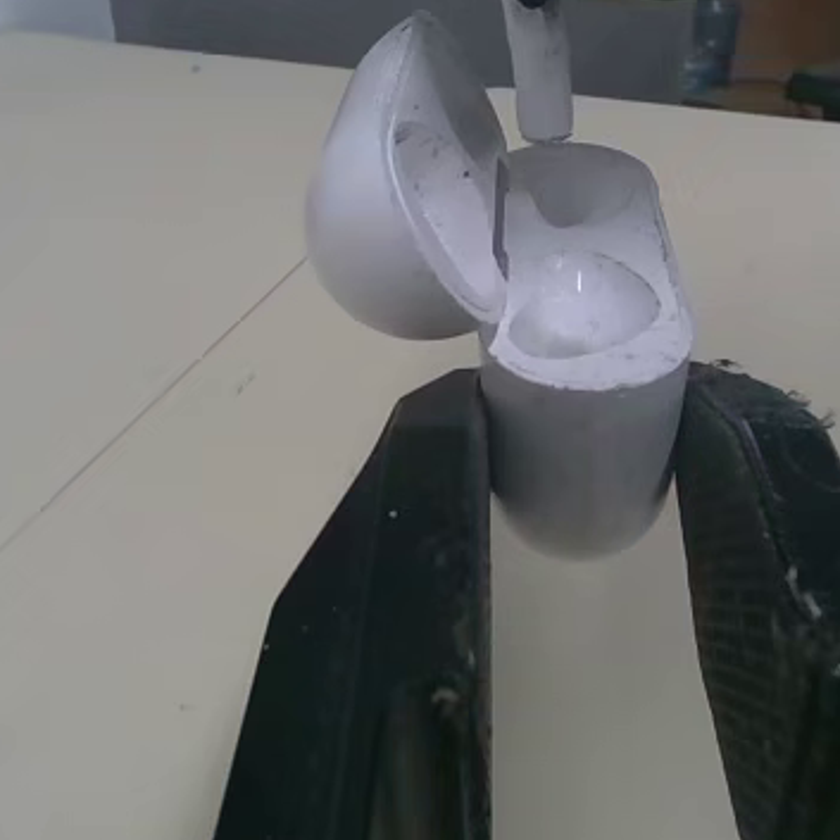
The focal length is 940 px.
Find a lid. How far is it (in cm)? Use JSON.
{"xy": [403, 196], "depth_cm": 8.3}
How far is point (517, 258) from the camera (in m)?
0.09
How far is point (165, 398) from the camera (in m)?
0.31
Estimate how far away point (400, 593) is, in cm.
6.4
